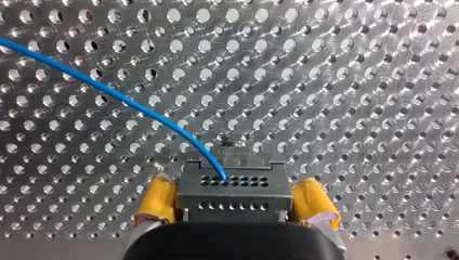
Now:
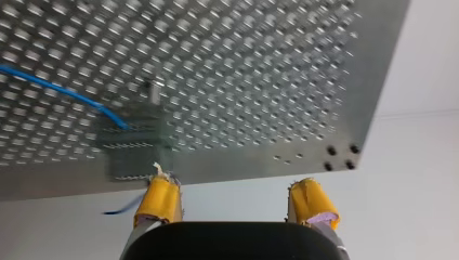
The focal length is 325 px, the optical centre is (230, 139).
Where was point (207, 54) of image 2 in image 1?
[307, 111]
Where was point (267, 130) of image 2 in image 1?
[370, 218]
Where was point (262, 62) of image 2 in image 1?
[376, 125]
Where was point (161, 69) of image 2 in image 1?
[248, 127]
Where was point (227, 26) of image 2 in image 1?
[338, 77]
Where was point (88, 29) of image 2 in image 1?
[170, 73]
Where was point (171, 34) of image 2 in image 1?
[267, 83]
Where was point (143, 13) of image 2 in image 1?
[238, 56]
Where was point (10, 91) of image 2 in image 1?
[62, 143]
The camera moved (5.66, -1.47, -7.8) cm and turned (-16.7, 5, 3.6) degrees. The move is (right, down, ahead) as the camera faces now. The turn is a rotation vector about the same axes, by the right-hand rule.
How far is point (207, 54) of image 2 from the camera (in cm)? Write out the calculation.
Same point in image 1: (307, 111)
Lens distortion: small
Corrected for the turn = (307, 111) rotated by (16.7, -5, -3.6) degrees = (277, 7)
Parallax in x = 277 - 207 = 70 px
Pixels from centre = 277 - 230 = 47 px
Depth = (focal length * move right - pixels from centre * move ahead) / parallax = (325 * 5.66 - 47 * (-7.8)) / 70 = (1839.5 - (-366.6)) / 70 = 2206.1 / 70 = 31.5 cm
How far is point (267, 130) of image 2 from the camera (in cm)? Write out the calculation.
Same point in image 1: (370, 218)
Lens distortion: small
Corrected for the turn = (370, 218) rotated by (16.7, -5, -3.6) degrees = (336, 113)
Parallax in x = 336 - 267 = 69 px
Pixels from centre = 336 - 230 = 106 px
Depth = (focal length * move right - pixels from centre * move ahead) / parallax = (325 * 5.66 - 106 * (-7.8)) / 69 = (1839.5 - (-826.8)) / 69 = 2666.3 / 69 = 38.6 cm
